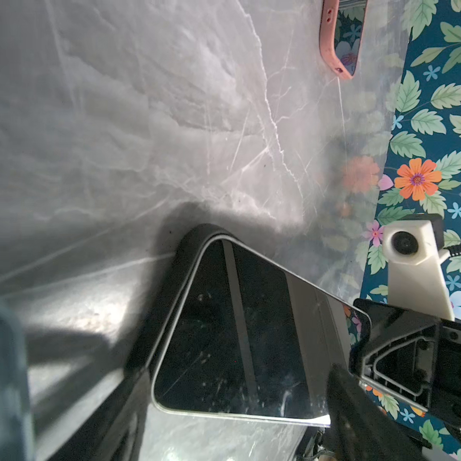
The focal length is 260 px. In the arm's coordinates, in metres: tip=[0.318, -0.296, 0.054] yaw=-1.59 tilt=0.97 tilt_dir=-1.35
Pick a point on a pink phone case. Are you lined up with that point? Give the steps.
Pink phone case: at (328, 37)
Spot straight below the gripper: (192, 356)
Error right in the picture ≈ 0.147 m
Error up in the picture ≈ 0.152 m
Picture right, in the arm's axes = (cos(yaw), sin(yaw)) = (cos(-1.59), sin(-1.59)) = (-0.019, -1.000)
Picture up, in the arm's axes = (-sin(yaw), cos(yaw)) = (1.000, -0.019)
Move = error right · picture right + error up · picture up = 0.147 · (-0.019, -1.000) + 0.152 · (1.000, -0.019) = (0.149, -0.150) m
Target = tip + move = (0.318, -0.296) + (0.149, -0.150) = (0.467, -0.446) m
Distance to move = √(0.149² + (-0.150)²) = 0.211 m
Lined up (within 0.02 m)? 0.211 ≥ 0.02, so no
